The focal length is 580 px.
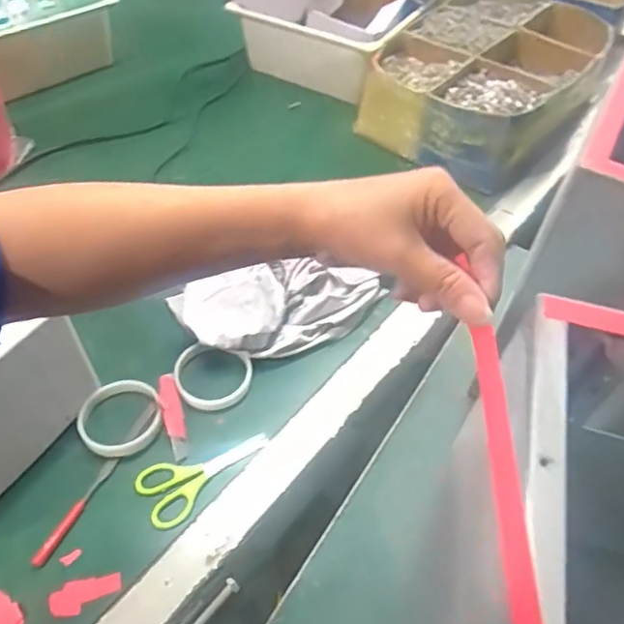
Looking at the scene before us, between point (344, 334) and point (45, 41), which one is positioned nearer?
point (344, 334)

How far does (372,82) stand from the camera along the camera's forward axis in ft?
2.884

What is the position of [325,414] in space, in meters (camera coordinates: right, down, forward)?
(0.014, 0.108, 0.616)

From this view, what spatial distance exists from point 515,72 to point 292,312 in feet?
1.788

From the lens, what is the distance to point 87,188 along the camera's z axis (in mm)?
313

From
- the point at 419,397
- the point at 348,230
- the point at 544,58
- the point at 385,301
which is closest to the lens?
the point at 348,230

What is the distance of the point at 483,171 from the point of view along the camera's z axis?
81.6cm

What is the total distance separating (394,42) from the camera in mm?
926

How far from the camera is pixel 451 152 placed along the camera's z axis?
0.863m

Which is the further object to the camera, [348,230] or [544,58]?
[544,58]

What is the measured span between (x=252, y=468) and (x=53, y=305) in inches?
12.53

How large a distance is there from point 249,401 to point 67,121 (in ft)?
2.104

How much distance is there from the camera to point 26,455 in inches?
22.32

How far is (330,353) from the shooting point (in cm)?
66.9

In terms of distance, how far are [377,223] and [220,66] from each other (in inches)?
36.06

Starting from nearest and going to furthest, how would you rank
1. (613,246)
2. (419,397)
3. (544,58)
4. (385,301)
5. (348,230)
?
(348,230) < (613,246) < (419,397) < (385,301) < (544,58)

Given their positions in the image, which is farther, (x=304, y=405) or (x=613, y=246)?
(x=304, y=405)

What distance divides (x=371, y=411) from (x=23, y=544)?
1.166 feet

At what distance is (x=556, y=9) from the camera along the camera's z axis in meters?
0.996

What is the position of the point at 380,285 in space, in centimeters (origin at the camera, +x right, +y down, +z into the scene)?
(8.5, -3.2, 71.9)

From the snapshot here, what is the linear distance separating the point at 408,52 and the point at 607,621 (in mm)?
809

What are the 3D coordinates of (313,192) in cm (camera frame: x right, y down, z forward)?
(0.1, -6.0, 29.1)

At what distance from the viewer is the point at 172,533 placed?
540mm
